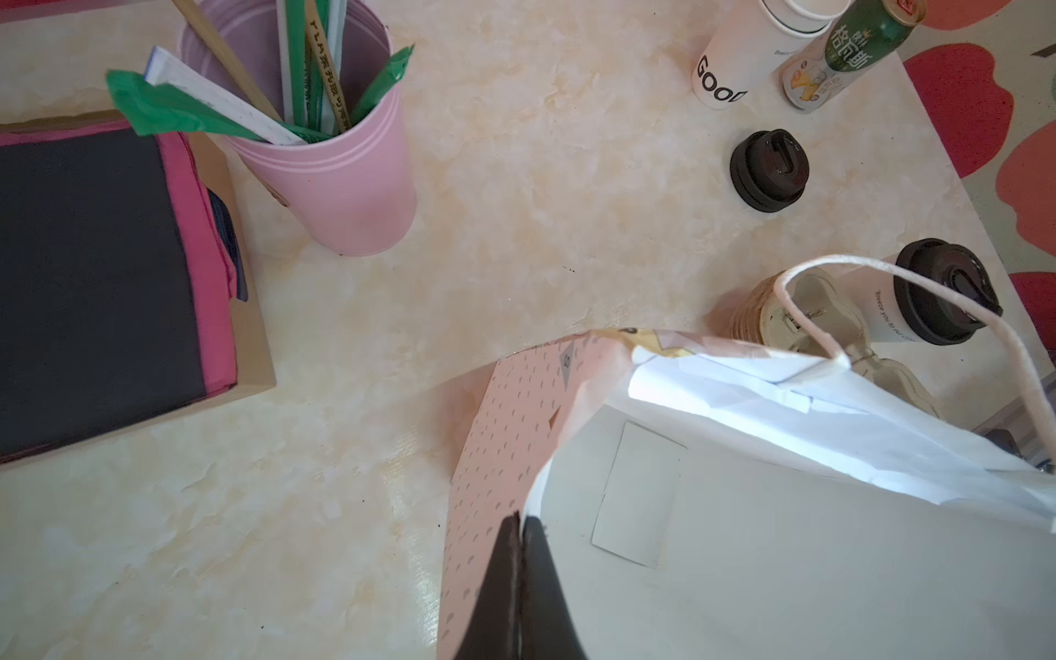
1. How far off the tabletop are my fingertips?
250 millimetres
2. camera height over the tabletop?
350 millimetres
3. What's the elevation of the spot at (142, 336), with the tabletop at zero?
43 millimetres
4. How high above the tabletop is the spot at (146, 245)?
43 millimetres
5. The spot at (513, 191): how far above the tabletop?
0 millimetres
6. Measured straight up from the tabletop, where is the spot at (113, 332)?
43 millimetres
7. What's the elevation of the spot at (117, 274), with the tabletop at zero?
43 millimetres
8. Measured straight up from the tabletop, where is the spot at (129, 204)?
44 millimetres
